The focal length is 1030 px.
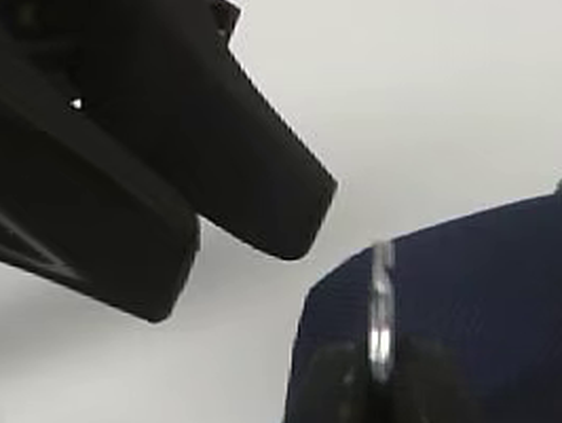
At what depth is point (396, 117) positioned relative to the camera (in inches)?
24.40

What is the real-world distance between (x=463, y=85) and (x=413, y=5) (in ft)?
0.35

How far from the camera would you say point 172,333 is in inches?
20.41

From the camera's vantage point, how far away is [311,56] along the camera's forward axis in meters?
0.69

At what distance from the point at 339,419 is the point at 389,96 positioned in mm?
553

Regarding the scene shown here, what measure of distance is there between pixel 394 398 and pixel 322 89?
56.6 centimetres

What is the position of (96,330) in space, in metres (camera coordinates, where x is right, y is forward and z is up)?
(-0.091, 0.530, -0.059)

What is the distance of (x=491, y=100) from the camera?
614 mm

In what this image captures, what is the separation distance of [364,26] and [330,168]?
0.15 m

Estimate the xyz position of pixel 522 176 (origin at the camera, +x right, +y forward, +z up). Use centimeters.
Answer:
(13.2, 55.8, 1.9)

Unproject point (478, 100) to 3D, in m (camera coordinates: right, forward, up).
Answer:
(0.119, 0.617, 0.067)

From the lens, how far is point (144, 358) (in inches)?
20.01

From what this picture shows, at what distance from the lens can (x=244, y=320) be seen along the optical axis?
0.52m

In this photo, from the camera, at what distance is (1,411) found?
50.2 centimetres

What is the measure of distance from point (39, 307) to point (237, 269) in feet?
0.34

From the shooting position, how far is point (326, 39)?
2.307 ft

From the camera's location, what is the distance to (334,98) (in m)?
0.65
